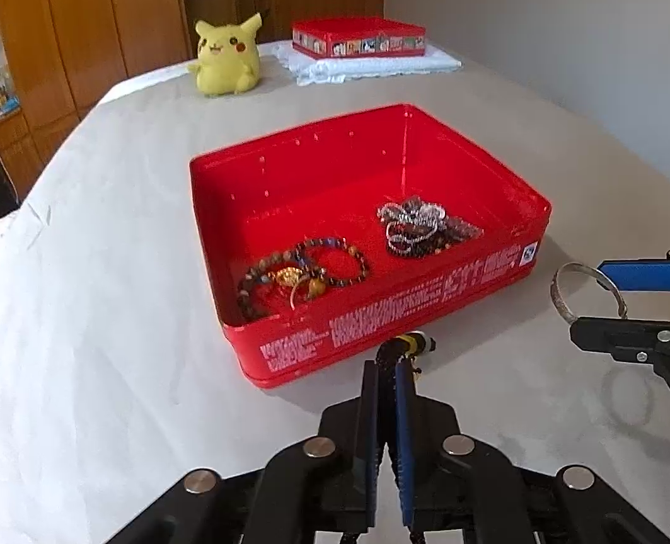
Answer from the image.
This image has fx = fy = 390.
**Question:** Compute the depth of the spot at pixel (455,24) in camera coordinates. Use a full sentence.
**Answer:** The range from the camera to the spot at pixel (455,24) is 1593 millimeters.

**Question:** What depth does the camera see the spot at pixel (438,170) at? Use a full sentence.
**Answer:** In this image, the depth of the spot at pixel (438,170) is roughly 392 millimeters.

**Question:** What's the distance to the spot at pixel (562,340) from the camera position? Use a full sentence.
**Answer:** The spot at pixel (562,340) appears at a camera distance of 246 millimeters.

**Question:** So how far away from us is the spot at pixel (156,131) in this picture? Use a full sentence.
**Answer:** The distance from the camera to the spot at pixel (156,131) is 592 millimeters.

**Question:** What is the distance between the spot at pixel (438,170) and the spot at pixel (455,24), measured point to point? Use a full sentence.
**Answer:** A straight line from the spot at pixel (438,170) to the spot at pixel (455,24) would be 1722 millimeters long.

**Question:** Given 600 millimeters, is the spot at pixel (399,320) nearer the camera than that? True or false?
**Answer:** true

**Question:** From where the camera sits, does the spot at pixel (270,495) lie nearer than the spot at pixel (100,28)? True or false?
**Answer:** true

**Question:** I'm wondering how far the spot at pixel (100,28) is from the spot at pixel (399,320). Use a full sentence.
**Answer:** The 3D distance between the spot at pixel (399,320) and the spot at pixel (100,28) comes to 2233 millimeters.

